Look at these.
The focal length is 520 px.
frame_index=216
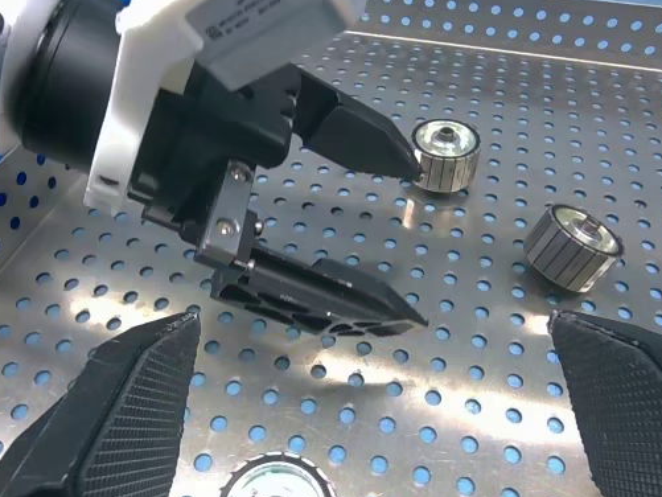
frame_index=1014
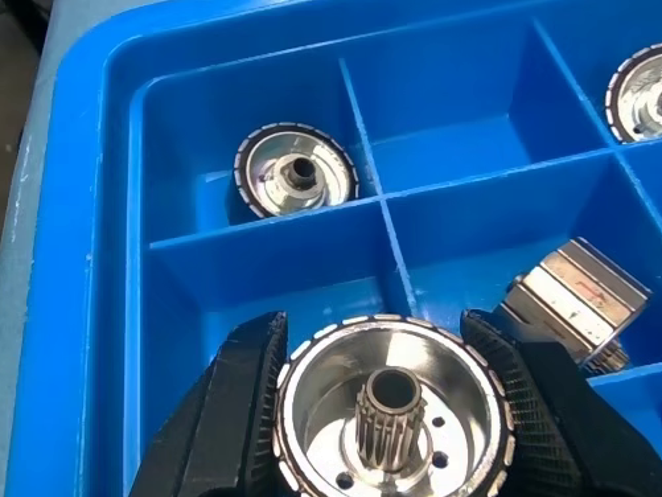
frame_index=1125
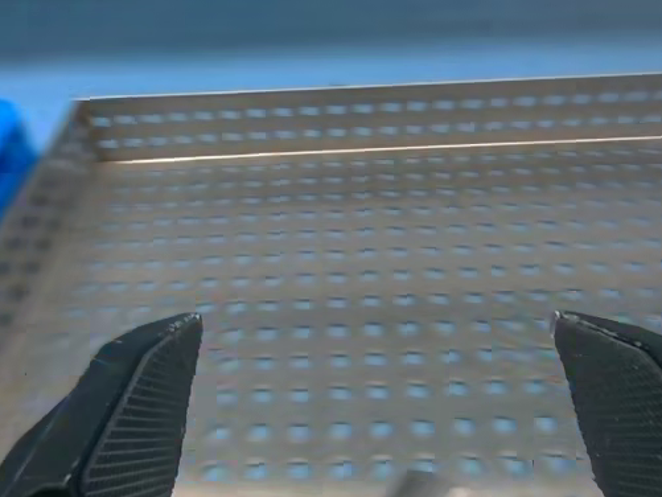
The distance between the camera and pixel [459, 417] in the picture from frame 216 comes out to 20.5 centimetres.
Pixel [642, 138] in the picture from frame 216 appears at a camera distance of 34.2 centimetres.
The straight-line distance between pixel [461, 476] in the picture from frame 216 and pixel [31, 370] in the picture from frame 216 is 17.8 centimetres.
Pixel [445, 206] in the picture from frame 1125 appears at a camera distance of 31.9 centimetres.
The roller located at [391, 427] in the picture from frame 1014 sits 7.3 centimetres from the camera.
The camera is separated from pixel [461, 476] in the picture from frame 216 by 18.9 centimetres.
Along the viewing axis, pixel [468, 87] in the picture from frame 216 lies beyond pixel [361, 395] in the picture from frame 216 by 16.9 centimetres.
